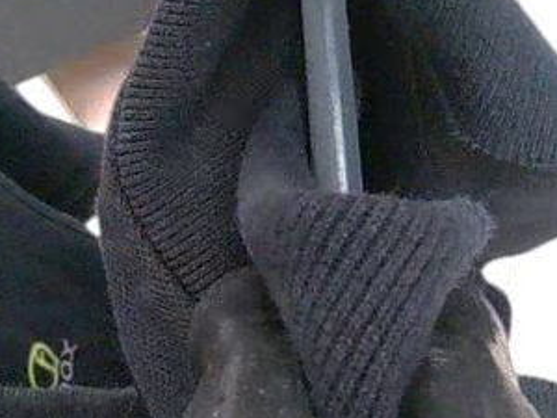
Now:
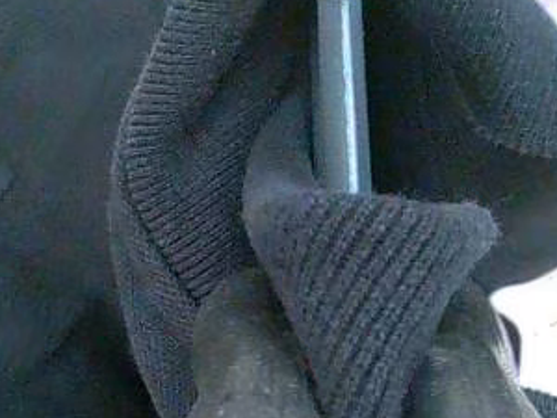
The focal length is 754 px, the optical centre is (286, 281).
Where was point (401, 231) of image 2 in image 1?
moved
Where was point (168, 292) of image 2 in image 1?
moved
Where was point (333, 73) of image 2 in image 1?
moved
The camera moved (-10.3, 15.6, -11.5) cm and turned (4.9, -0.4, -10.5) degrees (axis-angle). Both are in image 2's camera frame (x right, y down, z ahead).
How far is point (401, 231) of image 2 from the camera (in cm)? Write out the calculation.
In image 1: it moved, so can't triangulate
Estimated depth: about 6.5 cm
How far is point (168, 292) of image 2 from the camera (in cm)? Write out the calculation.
In image 1: it moved, so can't triangulate
Estimated depth: about 10.2 cm
